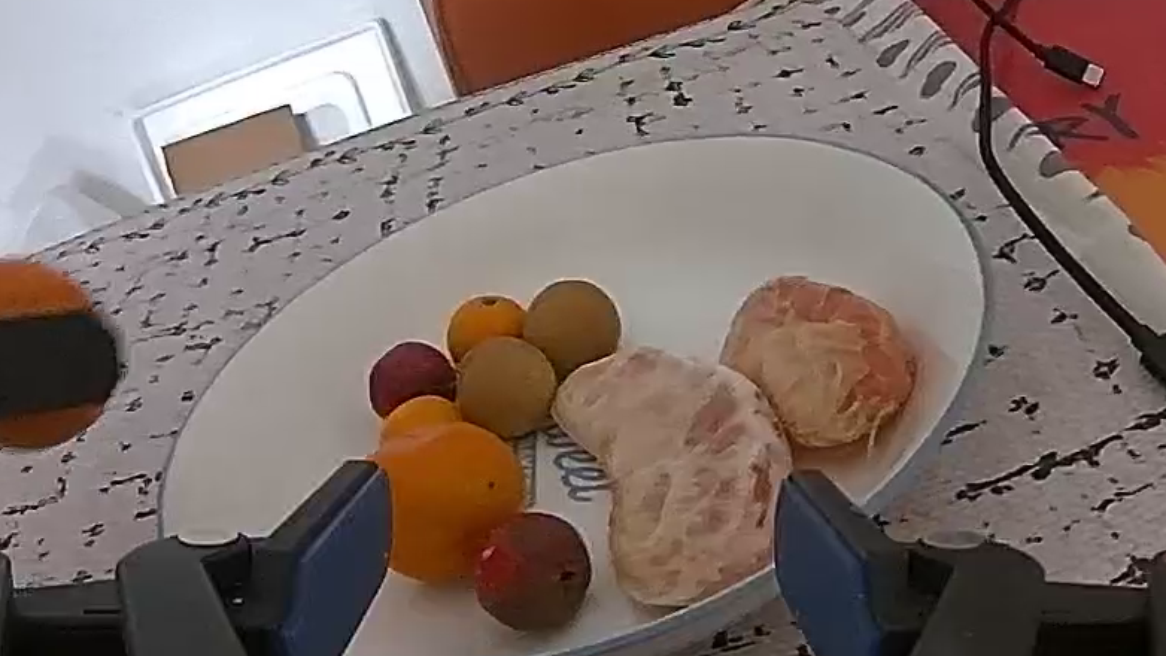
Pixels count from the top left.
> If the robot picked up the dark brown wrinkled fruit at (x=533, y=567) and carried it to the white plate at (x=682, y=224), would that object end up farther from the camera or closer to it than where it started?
farther
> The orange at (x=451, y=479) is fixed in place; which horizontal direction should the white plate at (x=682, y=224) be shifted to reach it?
left
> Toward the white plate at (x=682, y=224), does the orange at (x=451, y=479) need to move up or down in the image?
up
